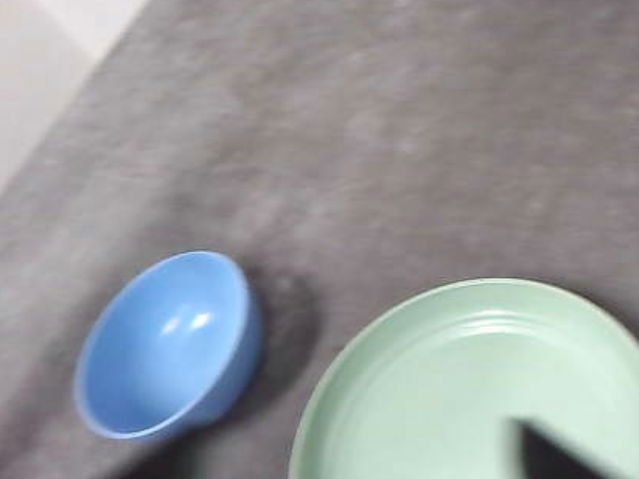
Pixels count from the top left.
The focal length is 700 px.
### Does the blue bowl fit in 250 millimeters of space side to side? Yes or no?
Yes.

